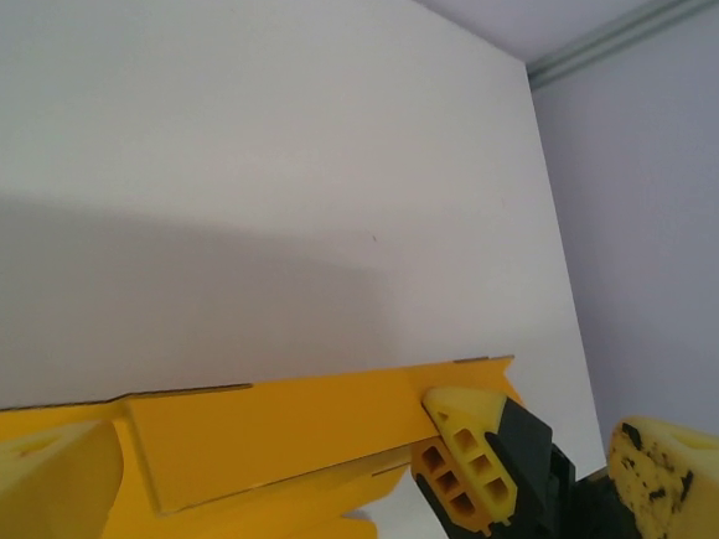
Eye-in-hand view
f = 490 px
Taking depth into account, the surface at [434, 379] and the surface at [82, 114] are 25.0 cm apart.
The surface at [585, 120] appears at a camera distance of 76.0 cm.
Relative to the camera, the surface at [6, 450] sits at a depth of 7.7 cm.
